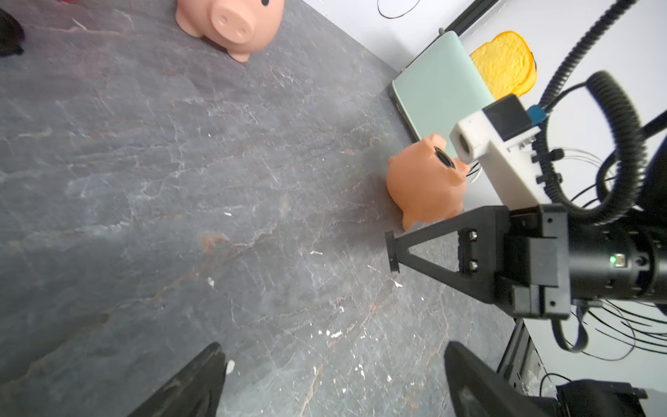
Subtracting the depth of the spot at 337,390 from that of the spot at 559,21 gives 0.35 m.
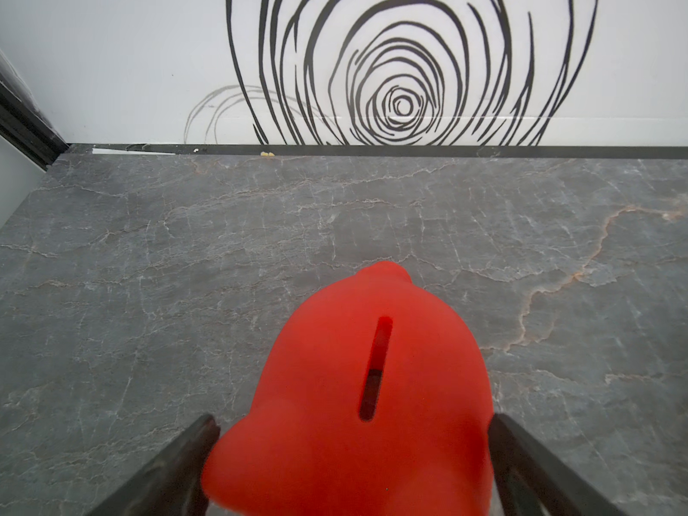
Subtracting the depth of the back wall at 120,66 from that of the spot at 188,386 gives -0.11 m.
